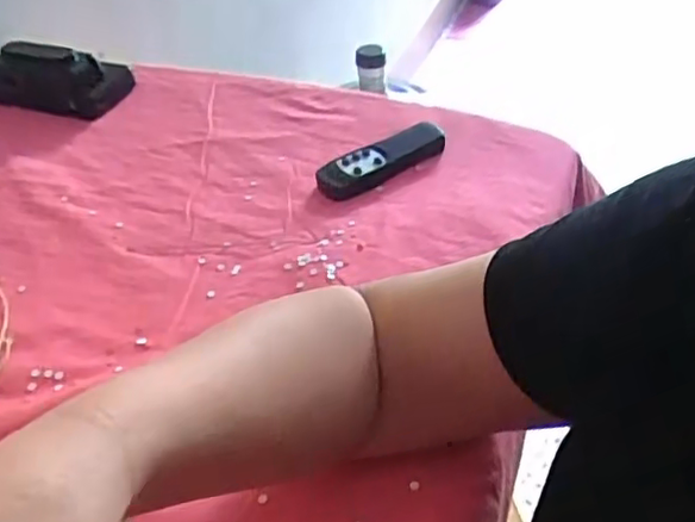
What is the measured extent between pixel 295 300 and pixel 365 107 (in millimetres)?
349

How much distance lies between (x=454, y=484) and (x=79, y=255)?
32.3cm

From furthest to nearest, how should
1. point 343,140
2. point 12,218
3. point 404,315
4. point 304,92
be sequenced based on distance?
point 304,92 → point 343,140 → point 12,218 → point 404,315

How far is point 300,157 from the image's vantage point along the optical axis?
62.8 centimetres

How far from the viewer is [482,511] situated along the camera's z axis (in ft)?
1.234

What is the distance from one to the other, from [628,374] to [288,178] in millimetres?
352

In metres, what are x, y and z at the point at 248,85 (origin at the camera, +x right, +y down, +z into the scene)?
(-0.098, -0.173, 0.713)

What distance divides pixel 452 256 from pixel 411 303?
5.95 inches

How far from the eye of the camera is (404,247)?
1.691 ft

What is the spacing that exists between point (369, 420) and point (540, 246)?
11.6cm

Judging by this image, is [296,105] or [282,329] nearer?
[282,329]

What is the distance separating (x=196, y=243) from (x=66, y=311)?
105 millimetres

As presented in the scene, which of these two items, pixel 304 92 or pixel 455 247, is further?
pixel 304 92

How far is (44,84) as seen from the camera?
27.70 inches

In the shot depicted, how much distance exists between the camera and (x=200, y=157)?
0.632 metres

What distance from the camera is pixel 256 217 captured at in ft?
1.844

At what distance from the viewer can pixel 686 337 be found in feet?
1.060

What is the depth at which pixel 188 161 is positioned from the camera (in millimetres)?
629

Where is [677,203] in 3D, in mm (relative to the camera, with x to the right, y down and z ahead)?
(145, -25, 318)

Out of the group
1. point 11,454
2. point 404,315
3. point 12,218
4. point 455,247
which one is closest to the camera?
point 11,454

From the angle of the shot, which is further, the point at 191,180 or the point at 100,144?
the point at 100,144

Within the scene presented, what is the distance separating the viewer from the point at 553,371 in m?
0.330

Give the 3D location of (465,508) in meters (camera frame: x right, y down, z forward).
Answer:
(0.062, 0.128, 0.376)
